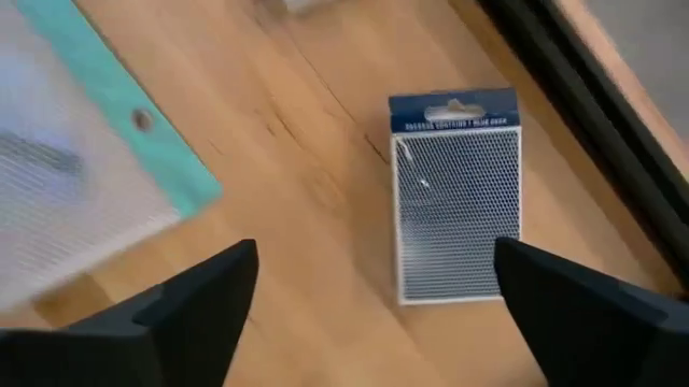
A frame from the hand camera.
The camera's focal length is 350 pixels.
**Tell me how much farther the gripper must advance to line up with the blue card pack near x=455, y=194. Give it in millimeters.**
66 mm forward.

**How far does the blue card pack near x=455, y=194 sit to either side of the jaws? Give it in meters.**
Estimate: 0.044 m to the right.

